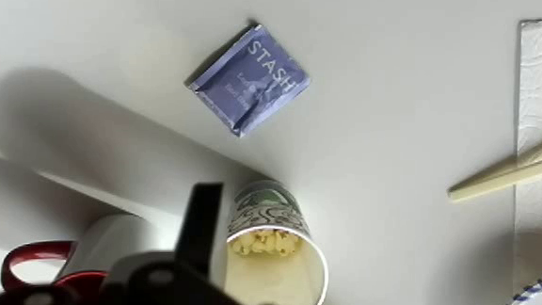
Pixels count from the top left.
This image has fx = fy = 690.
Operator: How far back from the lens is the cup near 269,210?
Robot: 51.2 cm
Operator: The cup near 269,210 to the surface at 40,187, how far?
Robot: 20.8 cm
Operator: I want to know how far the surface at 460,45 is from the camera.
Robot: 54.7 cm
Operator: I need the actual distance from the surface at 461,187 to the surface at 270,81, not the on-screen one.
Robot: 19.0 cm
